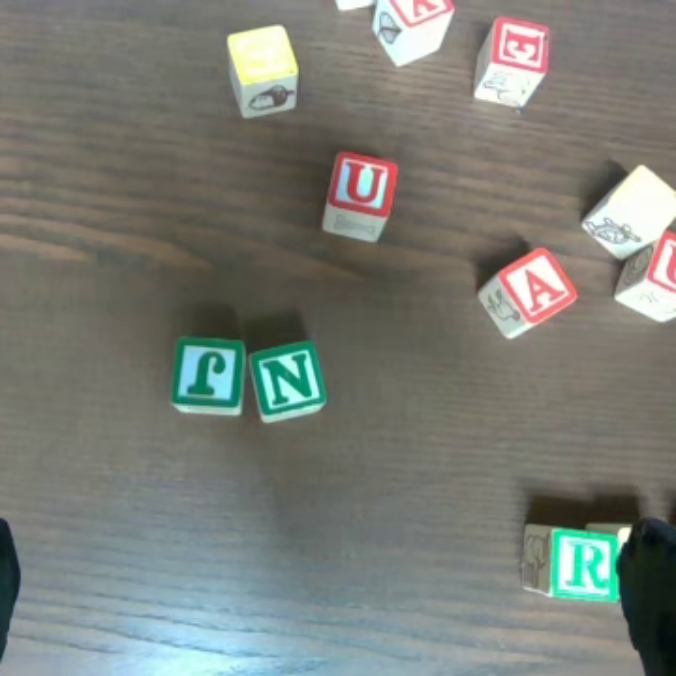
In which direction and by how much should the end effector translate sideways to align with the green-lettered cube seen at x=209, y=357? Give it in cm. Best guess: 4.4 centimeters to the left.
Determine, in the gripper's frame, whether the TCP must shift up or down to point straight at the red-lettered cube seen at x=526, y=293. Move down.
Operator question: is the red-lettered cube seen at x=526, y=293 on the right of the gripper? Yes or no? Yes
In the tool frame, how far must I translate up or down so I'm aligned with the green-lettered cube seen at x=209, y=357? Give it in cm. Go 5.3 centimeters down.
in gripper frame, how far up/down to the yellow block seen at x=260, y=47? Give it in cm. You'd move 6.9 centimeters up.
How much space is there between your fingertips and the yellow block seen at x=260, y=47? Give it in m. I estimate 0.276 meters.
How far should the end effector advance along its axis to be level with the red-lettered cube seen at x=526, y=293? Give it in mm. About 195 millimeters.
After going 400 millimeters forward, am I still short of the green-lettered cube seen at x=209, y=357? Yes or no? No
